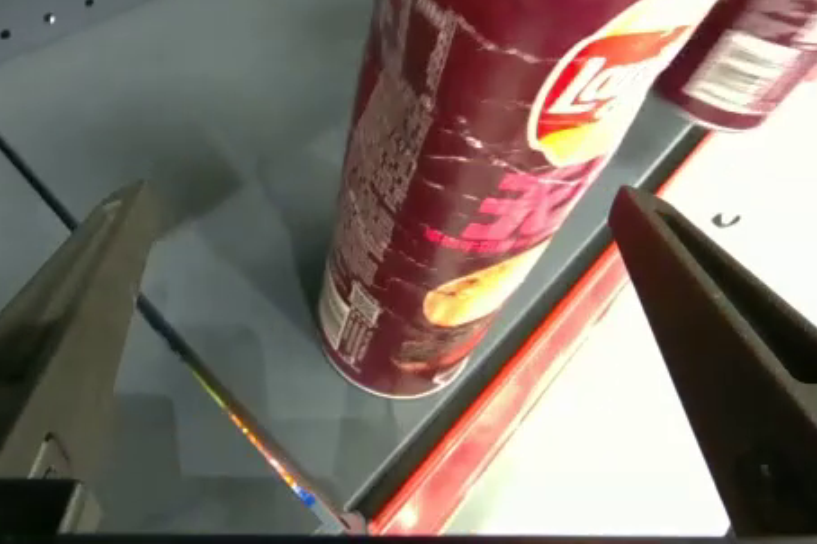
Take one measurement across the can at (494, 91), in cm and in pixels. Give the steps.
Physical span ≈ 6.1 cm
Edges: (375, 8), (601, 165)
Span in the image = sqrt((601 - 375)^2 + (165 - 8)^2) = 275 px
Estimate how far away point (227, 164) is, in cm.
29.9
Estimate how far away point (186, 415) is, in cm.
22.1
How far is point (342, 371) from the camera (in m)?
0.235
